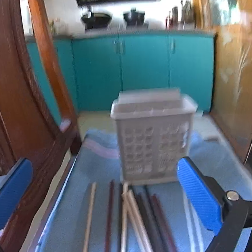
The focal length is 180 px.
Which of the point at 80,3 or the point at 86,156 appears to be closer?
the point at 86,156

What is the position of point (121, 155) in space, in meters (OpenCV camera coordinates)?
(-0.008, 0.060, 0.353)

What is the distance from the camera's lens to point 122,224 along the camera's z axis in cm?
27.3

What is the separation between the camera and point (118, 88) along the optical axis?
5.278ft

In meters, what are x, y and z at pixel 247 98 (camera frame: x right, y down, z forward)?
(0.795, -0.155, 0.943)

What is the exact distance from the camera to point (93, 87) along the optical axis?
161.5cm

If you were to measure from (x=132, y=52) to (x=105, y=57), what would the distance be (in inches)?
9.78

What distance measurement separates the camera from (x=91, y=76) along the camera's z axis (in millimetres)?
1570

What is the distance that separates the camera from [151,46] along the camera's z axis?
141.5 cm

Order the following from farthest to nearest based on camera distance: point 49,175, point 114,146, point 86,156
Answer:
point 114,146
point 86,156
point 49,175

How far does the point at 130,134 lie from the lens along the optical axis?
327mm

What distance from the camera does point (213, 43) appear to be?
4.420 feet

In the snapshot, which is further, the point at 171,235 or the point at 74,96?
the point at 74,96

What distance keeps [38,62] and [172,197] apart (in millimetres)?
1019

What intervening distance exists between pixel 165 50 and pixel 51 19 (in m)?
1.44

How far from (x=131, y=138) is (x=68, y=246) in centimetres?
22.4

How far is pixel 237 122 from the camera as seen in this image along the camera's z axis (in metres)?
1.09
